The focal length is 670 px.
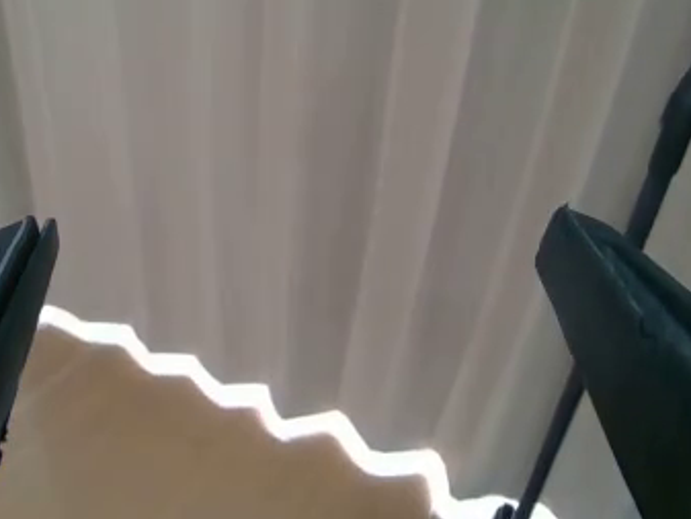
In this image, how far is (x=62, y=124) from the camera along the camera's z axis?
1.22 m

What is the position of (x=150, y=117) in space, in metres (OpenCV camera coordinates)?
(-0.335, -0.244, 1.119)

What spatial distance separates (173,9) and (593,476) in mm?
986

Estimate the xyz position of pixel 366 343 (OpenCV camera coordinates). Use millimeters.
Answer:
(30, 146, 1212)

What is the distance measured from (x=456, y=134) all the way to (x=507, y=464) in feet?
1.95

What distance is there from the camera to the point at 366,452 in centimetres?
131.0

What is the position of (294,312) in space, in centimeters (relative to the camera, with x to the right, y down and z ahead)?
(-9.6, 9.2, 119.9)

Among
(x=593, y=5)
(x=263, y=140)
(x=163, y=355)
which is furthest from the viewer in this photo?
(x=163, y=355)

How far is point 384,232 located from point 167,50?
44.8cm

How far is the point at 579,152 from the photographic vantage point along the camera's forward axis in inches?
35.54

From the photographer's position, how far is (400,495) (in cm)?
126.6

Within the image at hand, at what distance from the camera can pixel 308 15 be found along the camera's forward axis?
36.19 inches

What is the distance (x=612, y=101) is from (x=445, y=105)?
195 millimetres

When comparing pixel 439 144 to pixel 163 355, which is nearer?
pixel 439 144

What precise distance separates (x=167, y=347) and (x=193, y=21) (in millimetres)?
698

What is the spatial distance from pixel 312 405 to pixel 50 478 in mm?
519

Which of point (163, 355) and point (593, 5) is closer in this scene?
point (593, 5)

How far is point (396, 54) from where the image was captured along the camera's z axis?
937mm

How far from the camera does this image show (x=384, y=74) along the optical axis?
955 mm

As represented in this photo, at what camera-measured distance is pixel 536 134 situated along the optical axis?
92.8 centimetres

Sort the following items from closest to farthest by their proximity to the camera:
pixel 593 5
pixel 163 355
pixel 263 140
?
1. pixel 593 5
2. pixel 263 140
3. pixel 163 355

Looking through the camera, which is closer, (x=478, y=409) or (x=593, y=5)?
(x=593, y=5)

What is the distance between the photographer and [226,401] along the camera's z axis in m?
1.39
